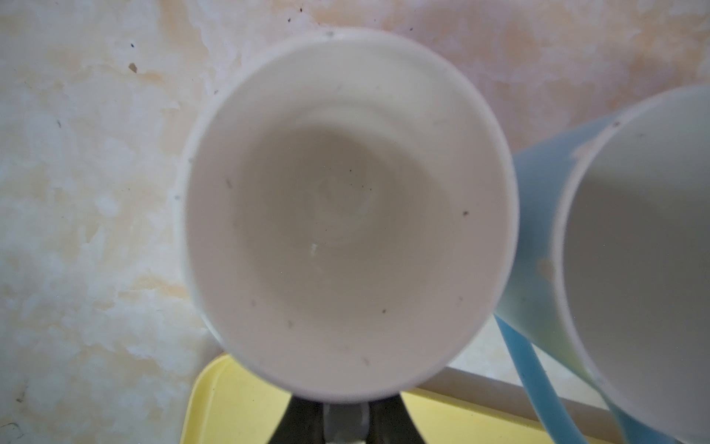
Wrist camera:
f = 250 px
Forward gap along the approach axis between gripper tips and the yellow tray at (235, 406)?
3 centimeters
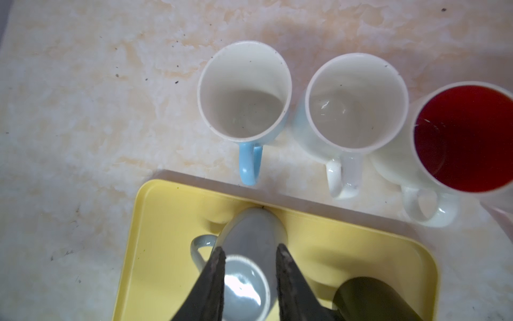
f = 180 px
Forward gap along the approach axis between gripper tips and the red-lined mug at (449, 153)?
11 centimeters
